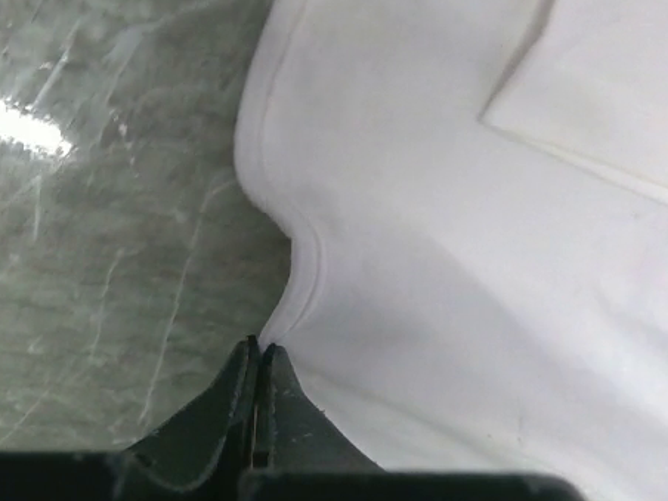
Between pixel (602, 67) and pixel (374, 423), the more distant from the lens is pixel (374, 423).
Of pixel (364, 336) and pixel (96, 121), the camera is farther from pixel (364, 336).
Along the camera's viewing axis, pixel (250, 127) is 16.9cm out.
The picture puts pixel (454, 182) at a depth of 19.2cm.
